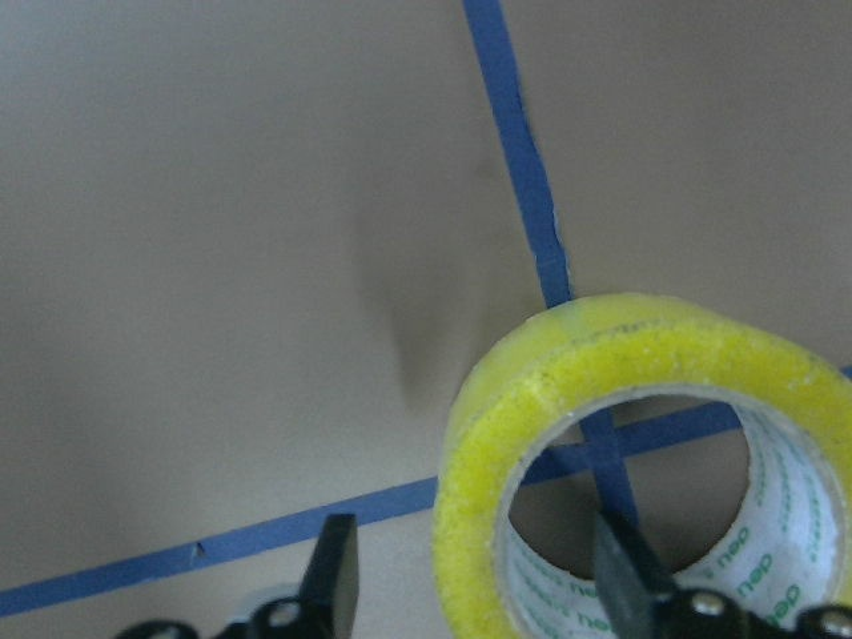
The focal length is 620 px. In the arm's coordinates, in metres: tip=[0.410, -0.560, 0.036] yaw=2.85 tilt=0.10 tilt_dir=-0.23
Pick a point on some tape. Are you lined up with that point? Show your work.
Tape: pixel (593, 353)
Where the gripper would land: (475, 546)
Error right in the image ≈ 0.027 m
Error up in the image ≈ 0.053 m
Image right, in the arm's axes = (cos(yaw), sin(yaw)) = (cos(2.85), sin(2.85)) = (-0.958, 0.287)
Image up, in the arm's axes = (-sin(yaw), cos(yaw)) = (-0.287, -0.958)
Move = error right × image right + error up × image up = 0.027 × (-0.958, 0.287) + 0.053 × (-0.287, -0.958) = (-0.041, -0.043) m
Goal = tip + move = (0.410, -0.560) + (-0.041, -0.043) = (0.369, -0.603) m
Distance to move = √((-0.041)² + (-0.043)²) = 0.059 m
Lined up (within 0.02 m)? 0.059 ≥ 0.02, so no
